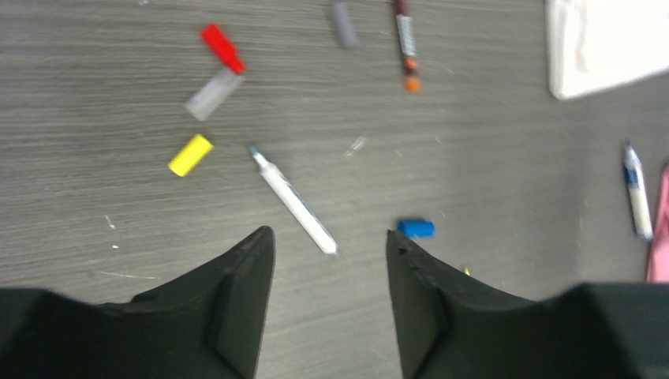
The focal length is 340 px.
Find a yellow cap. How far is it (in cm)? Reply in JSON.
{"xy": [193, 151], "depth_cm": 23.1}
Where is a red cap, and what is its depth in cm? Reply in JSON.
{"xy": [222, 45], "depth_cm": 22.3}
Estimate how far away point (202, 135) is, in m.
0.239
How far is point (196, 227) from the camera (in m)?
0.249
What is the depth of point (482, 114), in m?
0.324
